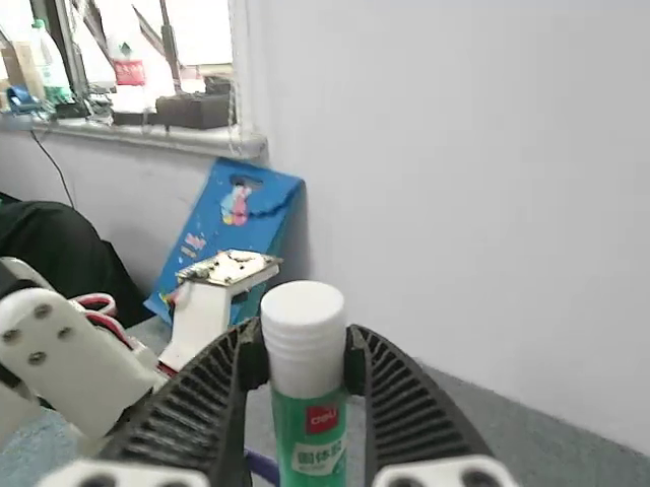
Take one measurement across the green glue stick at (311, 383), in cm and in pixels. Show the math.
Physical size ≈ 1.9 cm
Edge pixels: (270, 383), (343, 383)
Size in pixels = 343 - 270 = 73 px
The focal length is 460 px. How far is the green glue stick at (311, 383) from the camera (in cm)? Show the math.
Distance = focal length * physical size / size in pixels = 460 * 1.9 / 73 = 12.0 cm
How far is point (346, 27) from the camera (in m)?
0.554
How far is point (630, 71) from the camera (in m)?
0.388
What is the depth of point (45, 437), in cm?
50.4
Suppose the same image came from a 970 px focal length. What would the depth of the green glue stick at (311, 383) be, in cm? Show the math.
Distance = focal length * physical size / size in pixels = 970 * 1.9 / 73 = 25.2 cm
